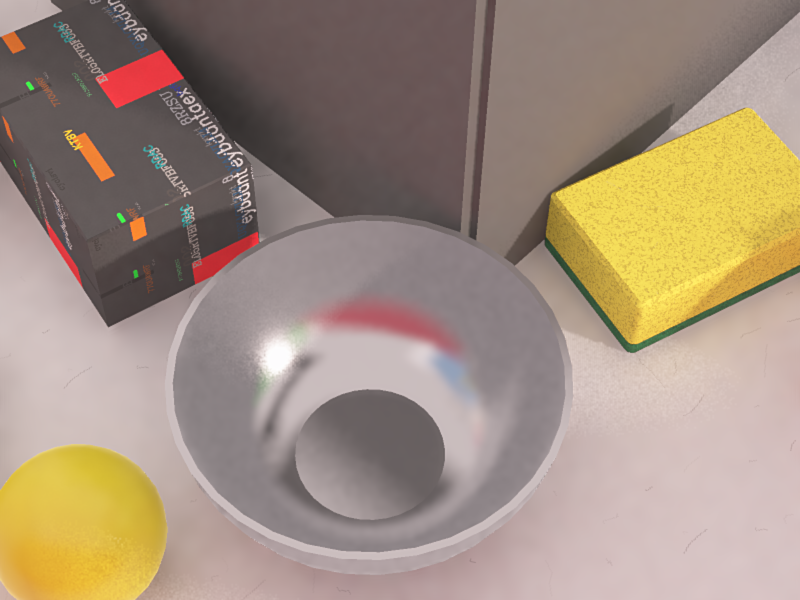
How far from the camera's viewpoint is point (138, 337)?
692 mm

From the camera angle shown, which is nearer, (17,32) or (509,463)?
(509,463)

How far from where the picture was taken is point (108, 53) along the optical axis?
70.5 centimetres

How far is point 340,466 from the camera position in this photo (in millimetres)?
651

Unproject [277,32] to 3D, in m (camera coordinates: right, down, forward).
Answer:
(-0.051, -0.112, 0.664)

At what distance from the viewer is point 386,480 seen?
64.8 centimetres

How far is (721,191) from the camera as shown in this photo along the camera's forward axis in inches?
27.41

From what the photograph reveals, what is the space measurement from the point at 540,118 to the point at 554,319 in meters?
0.084

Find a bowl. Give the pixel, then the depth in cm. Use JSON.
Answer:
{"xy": [369, 392], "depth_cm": 67.2}

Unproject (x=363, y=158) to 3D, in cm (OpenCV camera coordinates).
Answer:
(-1.6, -6.1, 67.8)

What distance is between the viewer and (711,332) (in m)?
0.697

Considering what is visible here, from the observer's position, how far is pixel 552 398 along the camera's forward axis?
621 millimetres

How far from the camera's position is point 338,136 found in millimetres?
682

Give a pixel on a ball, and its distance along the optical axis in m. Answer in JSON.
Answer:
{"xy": [80, 526], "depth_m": 0.568}

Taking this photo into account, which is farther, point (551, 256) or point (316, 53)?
point (551, 256)

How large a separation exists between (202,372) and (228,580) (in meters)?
0.083

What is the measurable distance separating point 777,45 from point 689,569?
300 mm

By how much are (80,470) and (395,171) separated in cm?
18.5
